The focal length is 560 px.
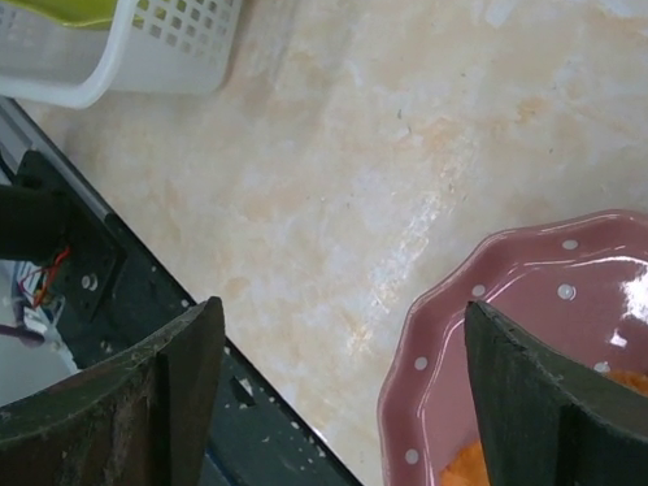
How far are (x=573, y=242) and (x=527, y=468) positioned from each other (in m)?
0.151

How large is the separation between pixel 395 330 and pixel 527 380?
0.201m

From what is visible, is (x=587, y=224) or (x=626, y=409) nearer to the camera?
(x=626, y=409)

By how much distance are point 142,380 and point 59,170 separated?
1.617 ft

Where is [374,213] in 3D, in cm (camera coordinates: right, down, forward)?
(2.8, -1.6, 31.0)

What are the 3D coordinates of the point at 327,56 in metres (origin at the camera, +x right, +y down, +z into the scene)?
(0.003, -0.114, 0.341)

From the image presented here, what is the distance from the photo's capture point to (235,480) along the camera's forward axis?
35.3 cm

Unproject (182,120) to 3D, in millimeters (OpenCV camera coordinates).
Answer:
(-105, -92, 425)

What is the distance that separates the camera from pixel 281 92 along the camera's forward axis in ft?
1.190

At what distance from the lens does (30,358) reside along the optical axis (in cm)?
52.7

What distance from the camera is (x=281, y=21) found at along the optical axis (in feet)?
1.213

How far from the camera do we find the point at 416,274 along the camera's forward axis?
11.43 inches

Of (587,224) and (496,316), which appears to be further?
(587,224)

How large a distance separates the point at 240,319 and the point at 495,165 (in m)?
0.190

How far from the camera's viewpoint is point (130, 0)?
0.290 meters

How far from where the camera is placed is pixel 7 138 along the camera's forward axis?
60.7 cm

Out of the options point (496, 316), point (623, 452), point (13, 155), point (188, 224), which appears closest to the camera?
point (623, 452)

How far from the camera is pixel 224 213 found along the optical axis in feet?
1.269

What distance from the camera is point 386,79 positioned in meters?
0.313

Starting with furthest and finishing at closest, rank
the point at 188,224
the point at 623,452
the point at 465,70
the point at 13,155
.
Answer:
the point at 13,155, the point at 188,224, the point at 465,70, the point at 623,452

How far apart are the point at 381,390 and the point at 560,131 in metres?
0.147

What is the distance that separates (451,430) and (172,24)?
0.885 feet

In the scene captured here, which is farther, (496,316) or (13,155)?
(13,155)
